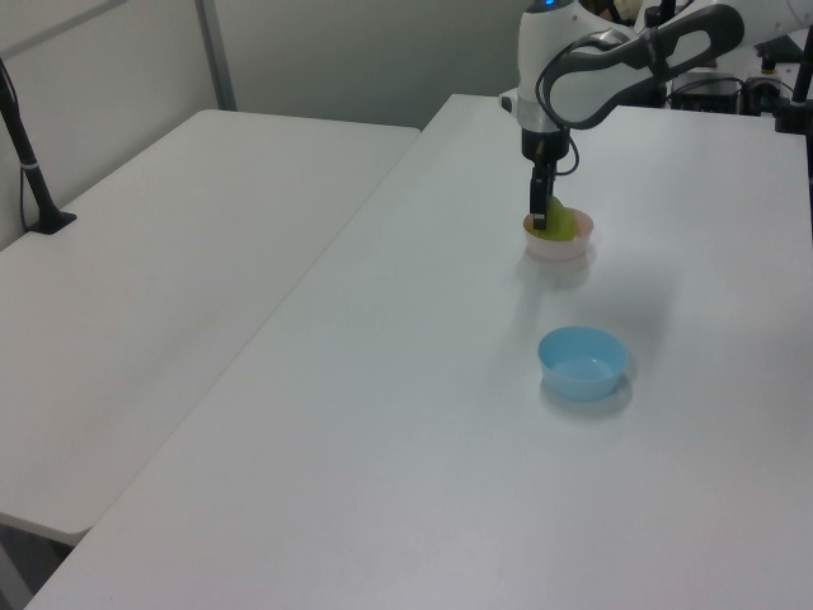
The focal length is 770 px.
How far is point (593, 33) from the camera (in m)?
1.060
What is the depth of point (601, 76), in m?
0.981
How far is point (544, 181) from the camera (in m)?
1.188
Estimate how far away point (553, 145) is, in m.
1.181
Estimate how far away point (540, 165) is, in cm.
120.4
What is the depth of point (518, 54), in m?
1.120
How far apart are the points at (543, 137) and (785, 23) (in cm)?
38.1
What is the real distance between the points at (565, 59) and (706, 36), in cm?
17.5
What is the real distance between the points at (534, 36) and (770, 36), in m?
0.306
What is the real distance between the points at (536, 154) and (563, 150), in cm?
4.2
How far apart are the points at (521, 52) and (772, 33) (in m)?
0.335
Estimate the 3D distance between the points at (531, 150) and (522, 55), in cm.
15.0
